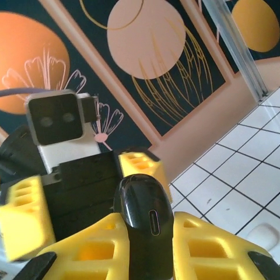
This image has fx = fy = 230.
### What's the range from the camera to the point at <174, 135>?
approx. 804 millimeters

### Depth to the charging case near <147, 224>, please.
approx. 80 millimeters

### please estimate depth for the point at <250, 49>
approx. 773 millimeters

